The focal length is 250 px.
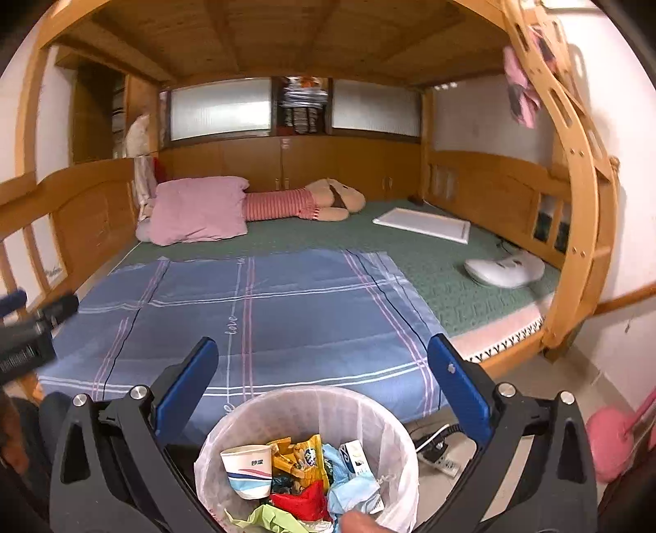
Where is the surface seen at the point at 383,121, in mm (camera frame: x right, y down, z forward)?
(438, -1070, 1613)

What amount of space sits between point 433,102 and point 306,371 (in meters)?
1.999

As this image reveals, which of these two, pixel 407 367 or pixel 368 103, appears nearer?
pixel 407 367

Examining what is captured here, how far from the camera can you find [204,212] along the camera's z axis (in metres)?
1.084

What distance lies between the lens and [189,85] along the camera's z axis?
112.2 cm

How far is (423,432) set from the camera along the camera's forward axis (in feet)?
2.010

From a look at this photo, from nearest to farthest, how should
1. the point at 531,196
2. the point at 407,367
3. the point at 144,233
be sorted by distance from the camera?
the point at 407,367
the point at 531,196
the point at 144,233

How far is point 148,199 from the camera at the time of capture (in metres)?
1.128

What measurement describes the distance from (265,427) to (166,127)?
1833 millimetres

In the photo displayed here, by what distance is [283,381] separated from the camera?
41.5 cm

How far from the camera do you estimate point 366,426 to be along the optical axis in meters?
0.313

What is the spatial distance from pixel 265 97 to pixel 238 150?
0.423 meters

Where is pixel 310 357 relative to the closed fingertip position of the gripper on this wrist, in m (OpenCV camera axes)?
(-0.028, 0.142, 0.344)

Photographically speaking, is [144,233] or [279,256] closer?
[279,256]

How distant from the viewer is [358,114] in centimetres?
155.3

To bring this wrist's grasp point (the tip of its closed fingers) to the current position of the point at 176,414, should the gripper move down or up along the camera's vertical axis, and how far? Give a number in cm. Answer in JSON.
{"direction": "down", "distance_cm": 2.0}

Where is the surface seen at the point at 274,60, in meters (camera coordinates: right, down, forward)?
(-0.291, -1.204, 1.082)

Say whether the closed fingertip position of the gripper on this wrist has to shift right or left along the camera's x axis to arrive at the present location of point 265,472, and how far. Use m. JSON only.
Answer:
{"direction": "left", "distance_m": 0.089}

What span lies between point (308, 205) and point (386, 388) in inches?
43.37

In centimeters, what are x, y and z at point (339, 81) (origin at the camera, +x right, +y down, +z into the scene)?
(10.1, -129.4, 141.5)

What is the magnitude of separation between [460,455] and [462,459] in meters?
0.016

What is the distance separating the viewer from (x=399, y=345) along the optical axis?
49.8 centimetres

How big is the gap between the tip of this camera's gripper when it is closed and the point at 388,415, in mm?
246

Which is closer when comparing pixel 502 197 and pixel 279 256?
pixel 279 256

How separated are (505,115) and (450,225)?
0.770 m

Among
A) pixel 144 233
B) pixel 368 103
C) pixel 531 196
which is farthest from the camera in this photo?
pixel 368 103

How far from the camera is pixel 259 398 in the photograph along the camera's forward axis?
1.109ft
